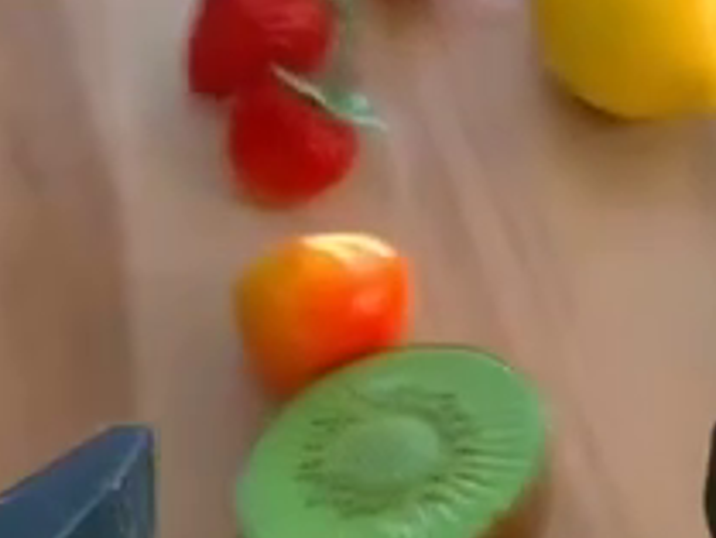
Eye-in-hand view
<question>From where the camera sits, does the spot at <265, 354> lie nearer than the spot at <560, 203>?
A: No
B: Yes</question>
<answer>B</answer>
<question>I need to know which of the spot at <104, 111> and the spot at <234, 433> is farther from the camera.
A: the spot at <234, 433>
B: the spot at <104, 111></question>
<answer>B</answer>
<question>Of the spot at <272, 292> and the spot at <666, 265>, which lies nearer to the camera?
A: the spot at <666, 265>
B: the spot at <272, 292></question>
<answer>B</answer>
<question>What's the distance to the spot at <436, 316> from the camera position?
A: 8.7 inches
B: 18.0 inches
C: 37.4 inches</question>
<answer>A</answer>
